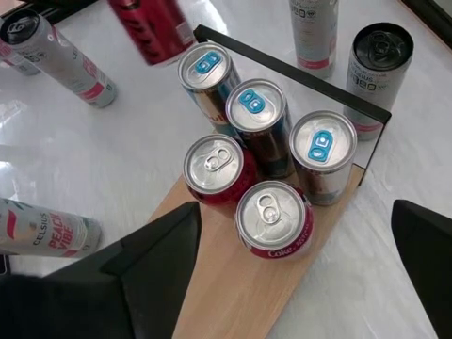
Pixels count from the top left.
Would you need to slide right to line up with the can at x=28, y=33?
No.
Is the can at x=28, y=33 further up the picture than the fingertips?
Yes.
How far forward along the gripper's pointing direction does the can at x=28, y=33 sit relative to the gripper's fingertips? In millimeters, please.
317 mm.
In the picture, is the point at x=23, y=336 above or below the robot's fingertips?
Below.
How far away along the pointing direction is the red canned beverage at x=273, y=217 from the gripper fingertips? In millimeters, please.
113 mm.
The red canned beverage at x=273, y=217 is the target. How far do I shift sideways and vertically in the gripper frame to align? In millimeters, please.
Left 7 mm / down 62 mm.
